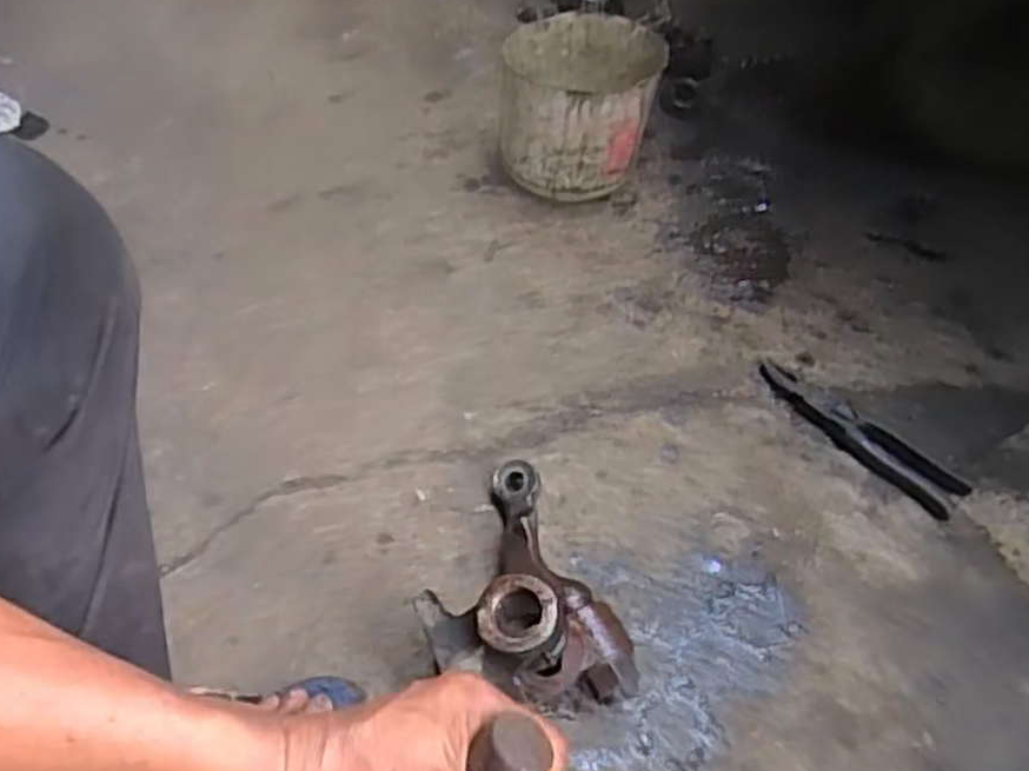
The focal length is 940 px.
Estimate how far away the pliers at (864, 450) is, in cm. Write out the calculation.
Opposite edges: (758, 363), (960, 498)
Physical size across the view ≈ 23.3 cm
Apparent size = √((960 - 758)² + (498 - 363)²) = 243 px
Depth = focal length · physical size / apparent size = 940 · 23.3 / 243 = 90.1 cm
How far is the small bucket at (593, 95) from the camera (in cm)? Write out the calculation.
Opposite edges: (582, 12), (582, 203)
Physical size across the view ≈ 20.7 cm
Apparent size = 203 - 12 = 191 px
Depth = focal length · physical size / apparent size = 940 · 20.7 / 191 = 101.9 cm
